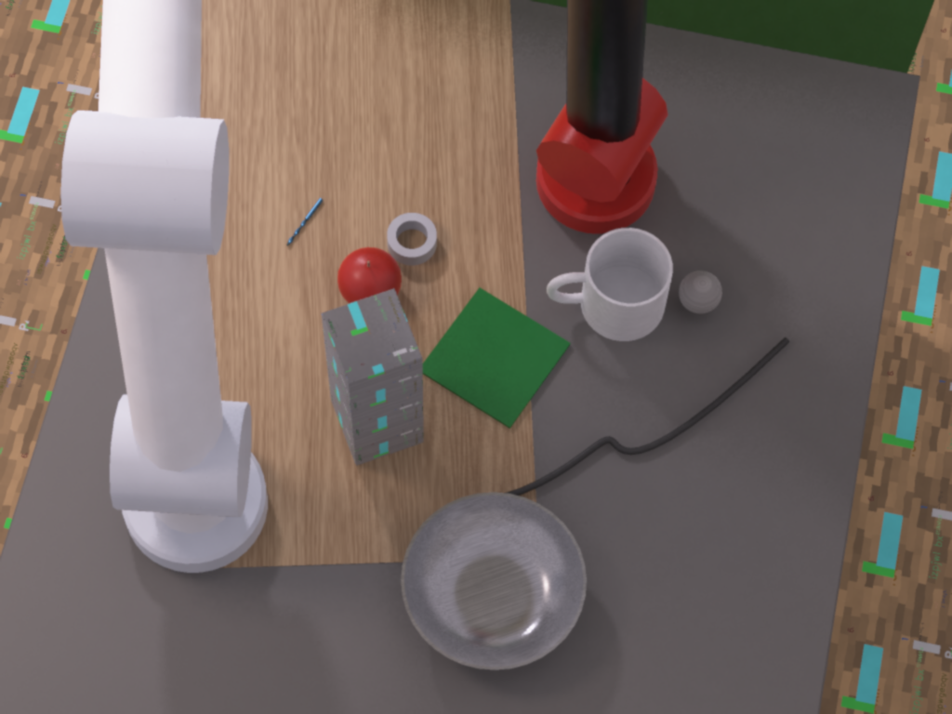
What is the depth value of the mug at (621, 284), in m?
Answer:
About 2.26 m from the camera.
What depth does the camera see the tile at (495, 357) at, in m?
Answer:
I'd say 2.23 m.
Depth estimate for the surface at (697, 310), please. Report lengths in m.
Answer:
Around 2.23 m.
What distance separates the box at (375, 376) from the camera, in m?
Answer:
I'd estimate 2.00 m.
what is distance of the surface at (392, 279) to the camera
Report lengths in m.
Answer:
2.21 m.
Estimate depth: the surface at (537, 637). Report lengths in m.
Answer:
Estimated at 2.10 m.
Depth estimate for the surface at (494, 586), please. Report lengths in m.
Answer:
It's roughly 2.13 m from the lens.
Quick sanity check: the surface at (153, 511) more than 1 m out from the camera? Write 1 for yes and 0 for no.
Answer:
1
